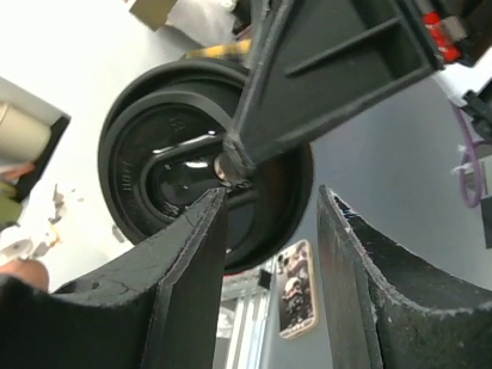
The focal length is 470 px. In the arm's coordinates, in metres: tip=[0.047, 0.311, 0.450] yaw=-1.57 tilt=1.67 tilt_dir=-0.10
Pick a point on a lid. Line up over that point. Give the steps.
Lid: at (163, 166)
Where the gripper would land: (270, 195)
Error right in the picture ≈ -0.035 m
Error up in the picture ≈ 0.022 m
Picture right, in the arm's axes = (cos(yaw), sin(yaw)) = (cos(-1.57), sin(-1.57)) = (0.001, -1.000)
Picture up, in the arm's axes = (-sin(yaw), cos(yaw)) = (1.000, 0.001)
Move = error right * picture right + error up * picture up = -0.035 * (0.001, -1.000) + 0.022 * (1.000, 0.001) = (0.022, 0.035) m
Goal = tip + move = (0.047, 0.311) + (0.022, 0.035) = (0.069, 0.346) m
Length of the move = sqrt(0.022^2 + 0.035^2) = 0.041 m
Already lined up (within 0.02 m)? 0.041 >= 0.02, so no
